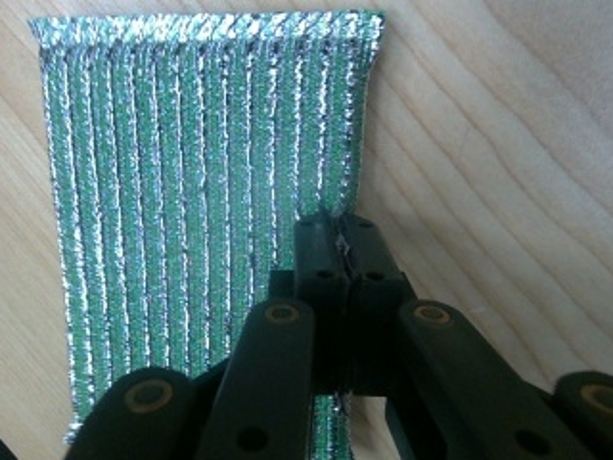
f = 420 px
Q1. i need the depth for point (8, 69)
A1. I'd estimate 0.133 m.

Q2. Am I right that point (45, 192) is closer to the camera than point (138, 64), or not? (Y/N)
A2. N

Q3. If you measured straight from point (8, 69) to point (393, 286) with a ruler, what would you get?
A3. I'd say 0.143 m.

